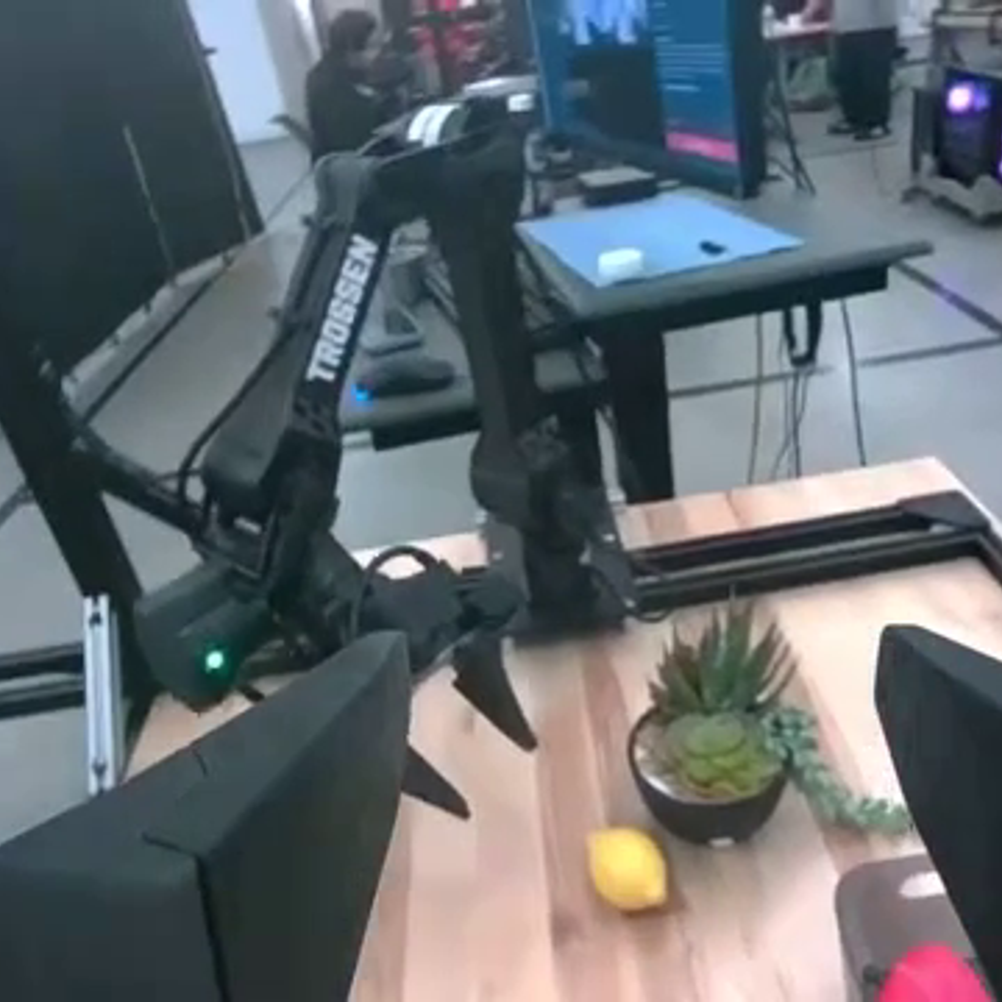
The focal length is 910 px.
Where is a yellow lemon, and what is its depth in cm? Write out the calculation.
Pixel: (627, 867)
Endpoints: (620, 827), (634, 909)
Apparent size = √((634 - 620)² + (909 - 827)²) = 83 px
Physical size ≈ 4.6 cm
Depth = focal length × physical size / apparent size = 910 × 4.6 / 83 = 50.4 cm
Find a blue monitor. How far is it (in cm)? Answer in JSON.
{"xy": [652, 65], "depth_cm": 103.2}
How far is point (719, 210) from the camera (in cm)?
135.2
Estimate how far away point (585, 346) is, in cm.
114.8
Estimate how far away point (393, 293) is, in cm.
139.7
